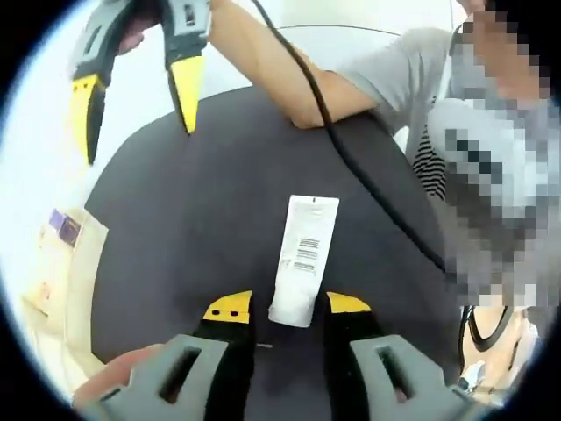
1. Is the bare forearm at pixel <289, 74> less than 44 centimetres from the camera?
yes
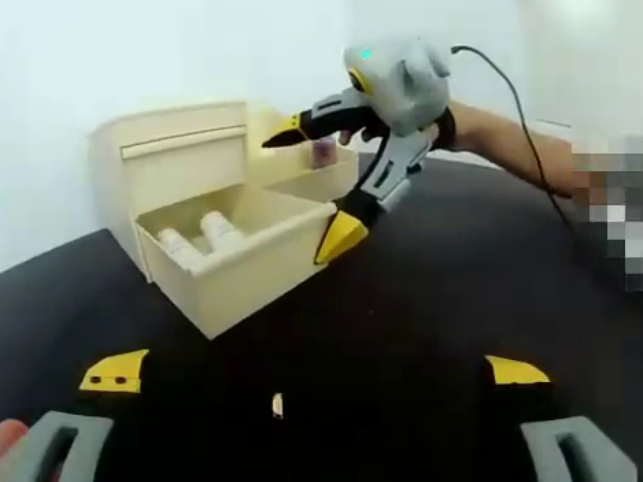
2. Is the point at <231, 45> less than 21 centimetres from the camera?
no
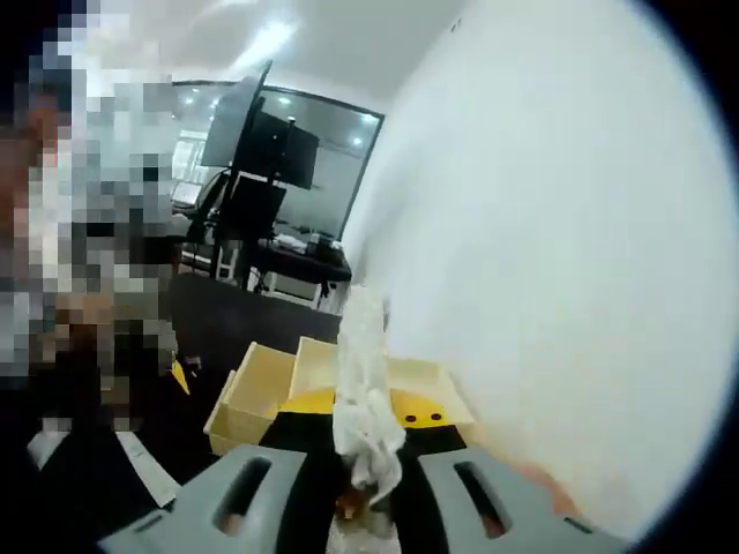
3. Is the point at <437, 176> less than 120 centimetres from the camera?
yes
